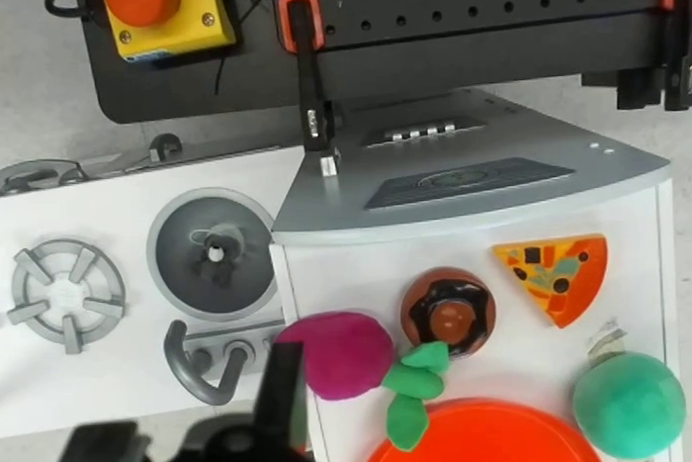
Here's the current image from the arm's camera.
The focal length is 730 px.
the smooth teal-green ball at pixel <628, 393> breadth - 6.6 cm
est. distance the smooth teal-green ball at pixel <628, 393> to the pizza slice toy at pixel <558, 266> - 8.9 cm
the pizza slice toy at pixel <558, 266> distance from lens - 45.7 cm
